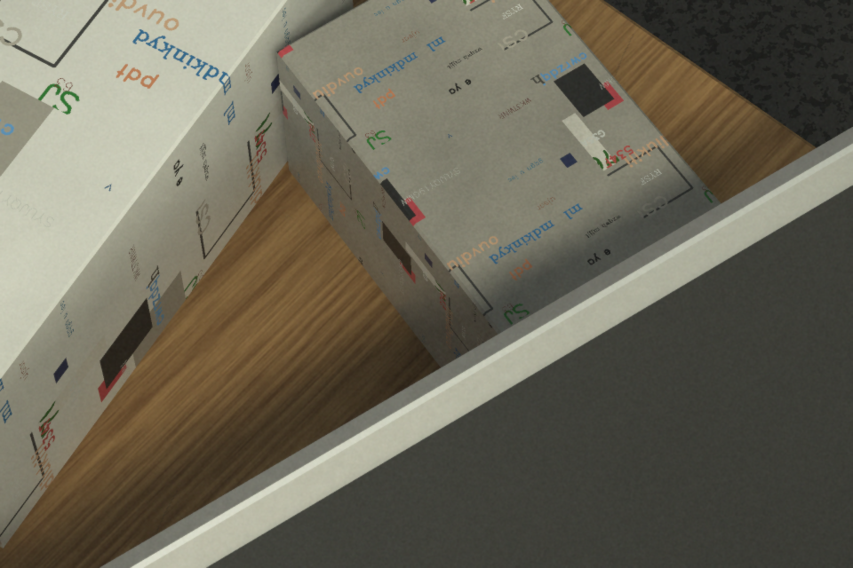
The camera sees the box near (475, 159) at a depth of 795 millimeters.
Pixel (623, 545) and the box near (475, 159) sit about 156 millimeters from each other.
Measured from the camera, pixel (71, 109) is 792 millimeters away.
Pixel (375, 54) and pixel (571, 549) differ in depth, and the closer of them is pixel (571, 549).
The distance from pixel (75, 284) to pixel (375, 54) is 109 millimeters.
